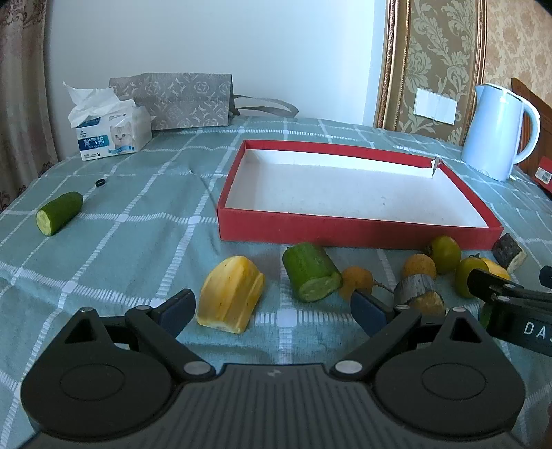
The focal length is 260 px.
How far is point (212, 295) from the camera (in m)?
0.149
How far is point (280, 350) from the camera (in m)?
0.144
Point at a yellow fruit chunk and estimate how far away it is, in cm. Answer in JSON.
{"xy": [230, 293], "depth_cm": 14.8}
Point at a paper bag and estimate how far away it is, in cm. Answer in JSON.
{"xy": [173, 100], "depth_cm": 46.7}
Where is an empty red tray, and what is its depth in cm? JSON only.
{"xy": [358, 235], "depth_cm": 21.1}
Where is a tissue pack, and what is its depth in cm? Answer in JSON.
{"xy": [109, 134], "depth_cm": 36.6}
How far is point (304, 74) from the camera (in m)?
0.696
